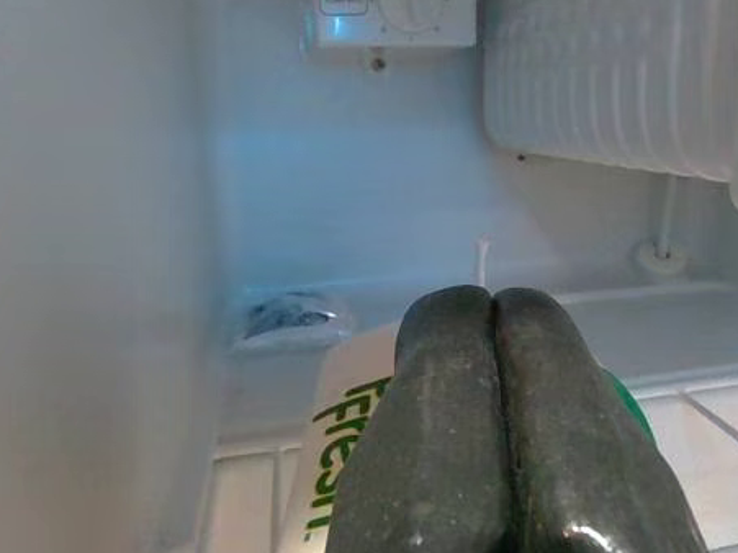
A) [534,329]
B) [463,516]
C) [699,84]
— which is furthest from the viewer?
[699,84]

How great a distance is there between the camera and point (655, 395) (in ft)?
0.979

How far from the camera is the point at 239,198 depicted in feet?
1.183

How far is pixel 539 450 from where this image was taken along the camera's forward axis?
0.196 feet

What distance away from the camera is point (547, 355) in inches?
2.82

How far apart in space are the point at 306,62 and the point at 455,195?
11.1 centimetres

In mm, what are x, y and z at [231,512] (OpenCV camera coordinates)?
(-45, 78, 227)

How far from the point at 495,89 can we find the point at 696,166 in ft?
0.578

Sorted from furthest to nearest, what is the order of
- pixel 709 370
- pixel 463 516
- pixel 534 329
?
pixel 709 370
pixel 534 329
pixel 463 516

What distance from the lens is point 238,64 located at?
13.75 inches

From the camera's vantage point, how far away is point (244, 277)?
37.0 centimetres

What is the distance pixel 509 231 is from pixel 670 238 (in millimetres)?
114

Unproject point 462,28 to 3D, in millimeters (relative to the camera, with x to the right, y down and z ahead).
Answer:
(47, -126, 330)

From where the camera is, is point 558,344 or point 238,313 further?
point 238,313

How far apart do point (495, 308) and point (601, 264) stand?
35.3 centimetres

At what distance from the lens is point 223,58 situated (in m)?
0.347

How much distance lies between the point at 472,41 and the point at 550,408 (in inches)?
11.90

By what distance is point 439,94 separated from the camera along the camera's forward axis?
0.372 m

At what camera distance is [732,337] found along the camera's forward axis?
0.341m

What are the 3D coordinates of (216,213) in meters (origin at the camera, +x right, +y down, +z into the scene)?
(-0.077, -0.033, 0.350)

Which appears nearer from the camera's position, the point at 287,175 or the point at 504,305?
the point at 504,305

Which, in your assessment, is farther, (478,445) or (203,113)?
(203,113)

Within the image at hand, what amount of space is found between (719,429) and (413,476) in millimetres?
262
